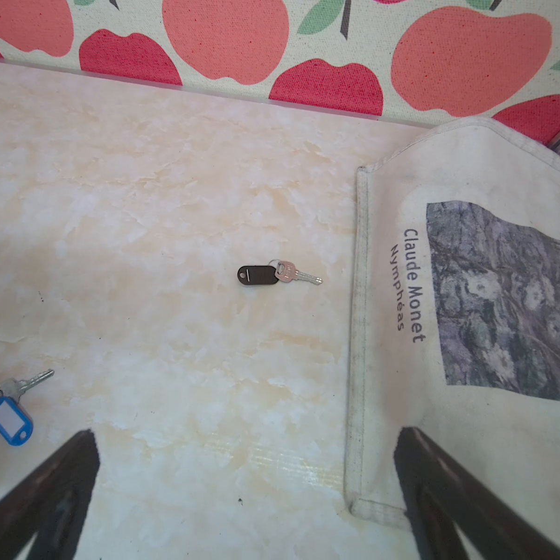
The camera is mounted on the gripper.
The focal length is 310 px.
how much further does the gripper need to advance to be level with the black-headed key at pixel (260, 276)

25 cm

Give the lateral move that would center the gripper on the black-headed key at pixel (260, 276).

2 cm to the right

The printed canvas tote bag at pixel (473, 290) — depth?

26 cm

How far do I need to slide sideways to line up with the printed canvas tote bag at pixel (473, 290)?

19 cm to the right

Should the hand be moved left or right to match up with the blue-and-white tag at pixel (10, 421)?

Left

